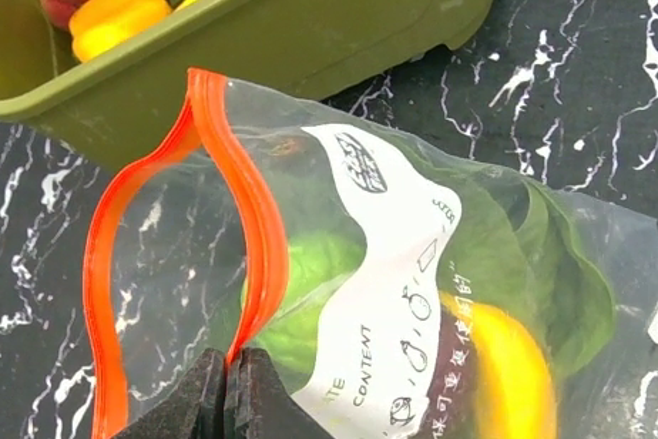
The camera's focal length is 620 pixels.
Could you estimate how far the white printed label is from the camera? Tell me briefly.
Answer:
About 6.5 inches.
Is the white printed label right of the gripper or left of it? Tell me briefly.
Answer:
Right, no doubt.
